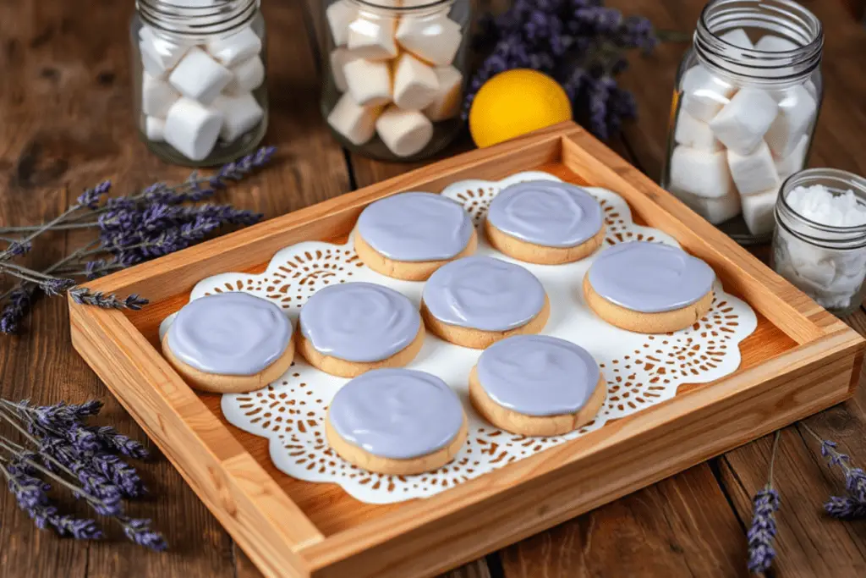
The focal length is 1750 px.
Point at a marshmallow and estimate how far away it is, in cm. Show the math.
Position in the image: (791, 120)
Edge pixels: (776, 155), (805, 88)
Apparent size = √((805 - 776)² + (155 - 88)²) = 73 px
Real size ≈ 3.9 cm
Distance = focal length × real size / apparent size = 1750 × 3.9 / 73 = 93.5 cm
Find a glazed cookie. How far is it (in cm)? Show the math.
Position in the image: (396, 423)
Edge pixels: (328, 420), (467, 425)
Apparent size = √((467 - 328)² + (425 - 420)²) = 139 px
Real size ≈ 6.3 cm
Distance = focal length × real size / apparent size = 1750 × 6.3 / 139 = 79.3 cm
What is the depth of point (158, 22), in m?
0.969
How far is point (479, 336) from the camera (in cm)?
85.1
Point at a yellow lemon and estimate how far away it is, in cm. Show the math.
Position in the image: (516, 106)
Edge pixels: (469, 121), (564, 90)
Apparent size = √((564 - 469)² + (121 - 90)²) = 100 px
Real size ≈ 5.7 cm
Distance = focal length × real size / apparent size = 1750 × 5.7 / 100 = 99.8 cm
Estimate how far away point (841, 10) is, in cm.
120.2
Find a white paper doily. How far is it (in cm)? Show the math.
Position in the image: (487, 444)
Edge pixels: (222, 397), (755, 323)
Apparent size = √((755 - 222)² + (397 - 323)²) = 538 px
Real size ≈ 26.0 cm
Distance = focal length × real size / apparent size = 1750 × 26.0 / 538 = 84.6 cm
